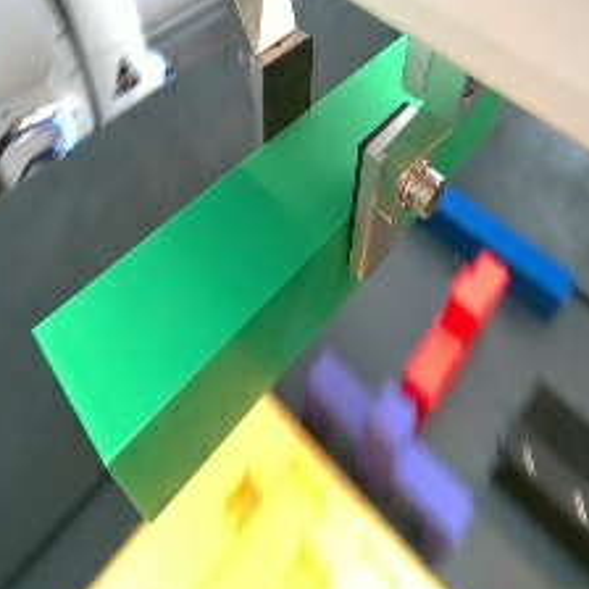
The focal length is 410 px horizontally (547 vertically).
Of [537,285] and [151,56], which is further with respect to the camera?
[151,56]

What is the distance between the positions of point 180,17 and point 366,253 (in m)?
0.822

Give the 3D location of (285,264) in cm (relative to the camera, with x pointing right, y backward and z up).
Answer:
(-0.3, -12.8, 0.7)

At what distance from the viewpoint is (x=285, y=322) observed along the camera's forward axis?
0.447ft

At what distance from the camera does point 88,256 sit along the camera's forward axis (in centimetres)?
38.1

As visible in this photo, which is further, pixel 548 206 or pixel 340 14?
pixel 340 14

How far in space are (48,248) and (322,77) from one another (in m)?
0.359

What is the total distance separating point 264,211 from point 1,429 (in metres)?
0.333

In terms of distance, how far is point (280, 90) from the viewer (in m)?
0.150

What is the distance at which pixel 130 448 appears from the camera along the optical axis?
103 millimetres

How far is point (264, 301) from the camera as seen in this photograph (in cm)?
12.1

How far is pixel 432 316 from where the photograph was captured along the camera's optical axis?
0.487 metres

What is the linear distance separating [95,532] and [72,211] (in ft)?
0.724

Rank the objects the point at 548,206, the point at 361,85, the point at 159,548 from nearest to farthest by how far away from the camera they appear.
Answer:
the point at 361,85, the point at 159,548, the point at 548,206

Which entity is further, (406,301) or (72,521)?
(406,301)

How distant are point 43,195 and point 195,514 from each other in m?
0.244

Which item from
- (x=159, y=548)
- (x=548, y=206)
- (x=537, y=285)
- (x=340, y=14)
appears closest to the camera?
(x=159, y=548)

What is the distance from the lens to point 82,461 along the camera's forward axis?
0.382 m

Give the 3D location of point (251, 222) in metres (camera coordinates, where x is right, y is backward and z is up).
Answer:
(-0.014, -0.135, 0.018)

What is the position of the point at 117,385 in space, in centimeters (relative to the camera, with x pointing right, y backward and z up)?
(-4.6, -10.8, -1.8)

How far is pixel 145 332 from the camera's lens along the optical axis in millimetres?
115

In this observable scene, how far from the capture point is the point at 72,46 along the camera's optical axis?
454 millimetres

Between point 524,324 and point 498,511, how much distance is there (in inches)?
7.03
